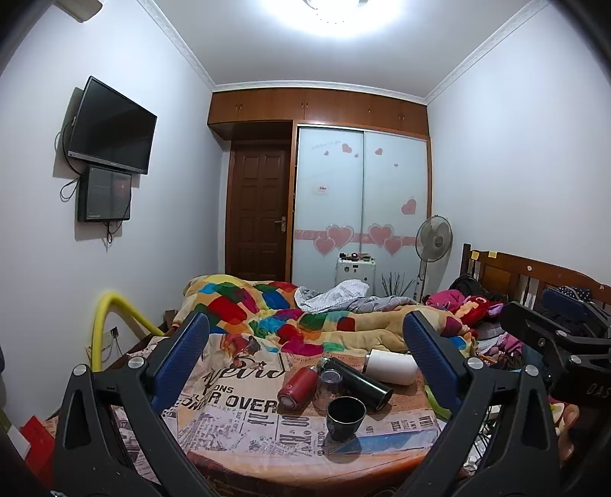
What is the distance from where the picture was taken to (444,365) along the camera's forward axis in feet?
0.248

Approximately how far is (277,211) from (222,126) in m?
1.283

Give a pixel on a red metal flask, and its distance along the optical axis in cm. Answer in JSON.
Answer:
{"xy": [297, 387], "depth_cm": 45.2}

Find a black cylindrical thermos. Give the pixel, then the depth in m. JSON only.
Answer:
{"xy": [357, 382], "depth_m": 0.467}

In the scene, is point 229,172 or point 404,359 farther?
point 229,172

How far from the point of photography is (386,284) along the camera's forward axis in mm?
2424

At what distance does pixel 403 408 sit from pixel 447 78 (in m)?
2.615

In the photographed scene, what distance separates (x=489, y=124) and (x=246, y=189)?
281.5cm

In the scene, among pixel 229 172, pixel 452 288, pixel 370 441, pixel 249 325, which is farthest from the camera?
pixel 229 172

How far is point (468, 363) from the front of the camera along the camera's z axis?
69mm

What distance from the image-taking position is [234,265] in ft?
10.130

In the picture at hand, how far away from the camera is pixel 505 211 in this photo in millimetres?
1143

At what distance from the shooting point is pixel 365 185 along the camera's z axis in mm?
2354

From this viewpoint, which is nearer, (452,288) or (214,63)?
(452,288)

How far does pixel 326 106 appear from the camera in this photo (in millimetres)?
2231

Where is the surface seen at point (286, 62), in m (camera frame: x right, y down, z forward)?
(-0.181, -1.784, 1.766)

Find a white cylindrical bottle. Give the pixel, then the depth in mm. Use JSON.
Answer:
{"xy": [391, 366], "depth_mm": 502}

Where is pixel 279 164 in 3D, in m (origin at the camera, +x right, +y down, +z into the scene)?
(-0.337, -1.056, 2.919)

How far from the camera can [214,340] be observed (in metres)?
0.799

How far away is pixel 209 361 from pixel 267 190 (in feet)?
8.228
